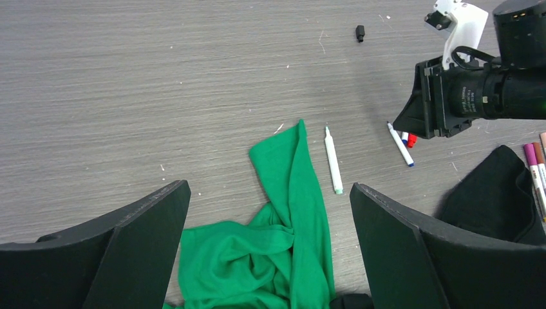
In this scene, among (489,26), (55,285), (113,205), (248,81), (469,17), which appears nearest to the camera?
(55,285)

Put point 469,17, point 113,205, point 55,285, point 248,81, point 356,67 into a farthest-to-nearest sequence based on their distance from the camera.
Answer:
point 356,67 → point 248,81 → point 113,205 → point 469,17 → point 55,285

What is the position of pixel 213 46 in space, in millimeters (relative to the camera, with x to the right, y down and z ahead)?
(-103, -190, 481)

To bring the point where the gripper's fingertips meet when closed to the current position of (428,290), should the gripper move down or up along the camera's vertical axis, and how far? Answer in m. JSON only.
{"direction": "down", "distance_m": 0.019}

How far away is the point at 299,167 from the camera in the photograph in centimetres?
42.2

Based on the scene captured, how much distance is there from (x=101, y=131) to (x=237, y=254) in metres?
0.268

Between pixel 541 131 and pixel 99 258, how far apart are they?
28.67 inches

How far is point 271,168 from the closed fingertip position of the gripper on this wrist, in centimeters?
26.4

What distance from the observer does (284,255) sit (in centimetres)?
35.0

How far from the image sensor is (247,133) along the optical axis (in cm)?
43.7

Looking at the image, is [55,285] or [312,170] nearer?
[55,285]

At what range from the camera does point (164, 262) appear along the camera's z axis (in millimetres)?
116

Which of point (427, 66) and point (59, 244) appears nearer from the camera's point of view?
point (59, 244)

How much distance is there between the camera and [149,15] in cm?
48.3

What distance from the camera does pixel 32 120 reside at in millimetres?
394

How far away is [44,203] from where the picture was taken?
1.185 feet

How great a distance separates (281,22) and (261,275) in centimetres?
43.7

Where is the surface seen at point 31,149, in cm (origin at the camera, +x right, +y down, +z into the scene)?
(-33.5, -0.9, 38.1)

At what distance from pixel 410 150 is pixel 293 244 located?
0.270 metres

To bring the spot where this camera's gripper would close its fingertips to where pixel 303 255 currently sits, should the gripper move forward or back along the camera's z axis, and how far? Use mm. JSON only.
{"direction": "forward", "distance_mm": 200}

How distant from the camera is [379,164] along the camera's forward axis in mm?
454

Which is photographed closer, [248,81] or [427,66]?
[427,66]

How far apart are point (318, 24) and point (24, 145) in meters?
0.518

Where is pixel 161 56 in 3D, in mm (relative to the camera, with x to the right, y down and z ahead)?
(-185, -166, 460)

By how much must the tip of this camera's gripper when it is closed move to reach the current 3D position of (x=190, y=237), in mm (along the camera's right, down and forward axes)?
(-107, 90, 219)

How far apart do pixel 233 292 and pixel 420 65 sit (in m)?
0.358

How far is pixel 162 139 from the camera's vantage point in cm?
41.4
